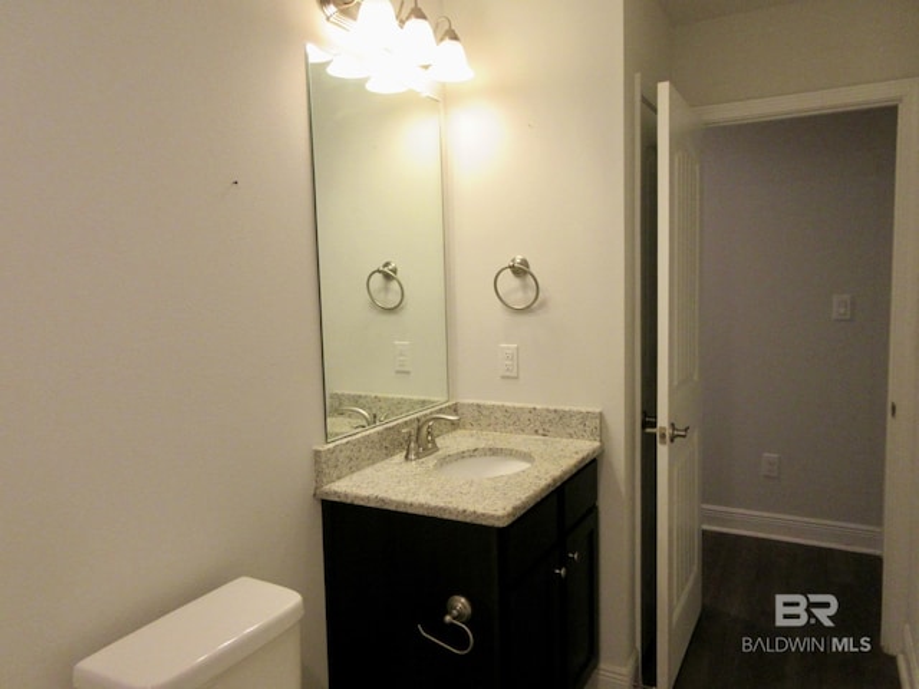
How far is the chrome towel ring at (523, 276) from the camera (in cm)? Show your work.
Edge pixels: (516, 256), (516, 312)
Actual size ≈ 18.0 cm
Size in pixels = 312 − 256 = 56 px
Focal length ≈ 680 px
Distance from the camera = focal length × actual size / size in pixels = 680 × 18.0 / 56 = 218.6 cm
